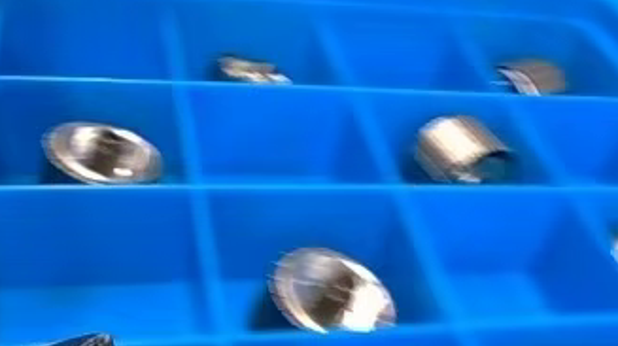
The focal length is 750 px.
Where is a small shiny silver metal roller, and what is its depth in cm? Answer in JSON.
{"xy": [458, 150], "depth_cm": 22.7}
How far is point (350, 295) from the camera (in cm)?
18.5
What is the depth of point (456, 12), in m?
0.277
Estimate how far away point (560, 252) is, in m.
0.220
